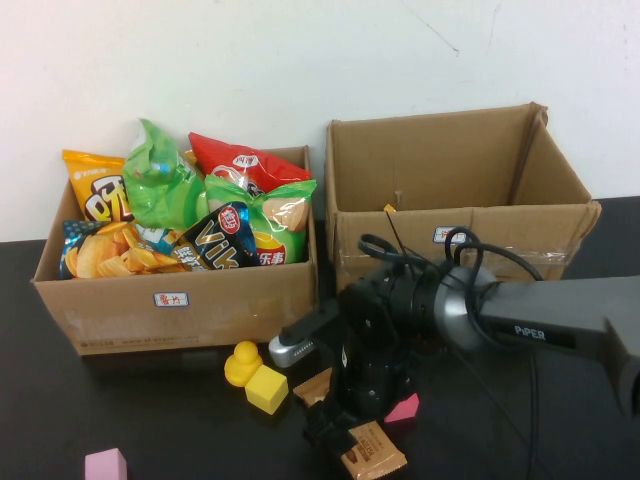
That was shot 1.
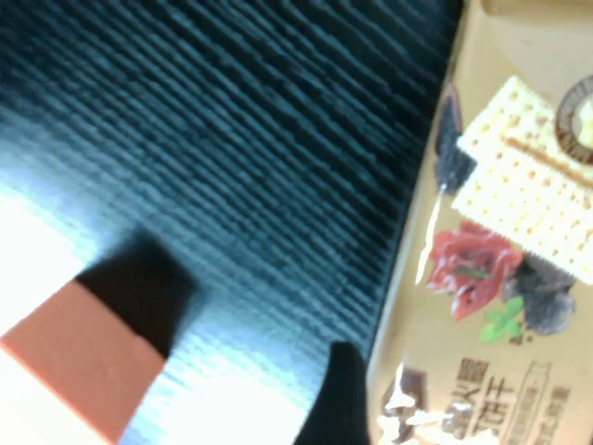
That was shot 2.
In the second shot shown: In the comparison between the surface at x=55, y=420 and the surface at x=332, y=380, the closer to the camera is the surface at x=332, y=380.
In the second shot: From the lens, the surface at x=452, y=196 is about 4.8 inches away.
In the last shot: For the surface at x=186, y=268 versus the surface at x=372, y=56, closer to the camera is the surface at x=372, y=56.
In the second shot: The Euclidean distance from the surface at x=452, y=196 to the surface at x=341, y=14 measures 1.9 inches.
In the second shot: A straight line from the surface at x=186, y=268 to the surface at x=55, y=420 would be 1.9 inches long.
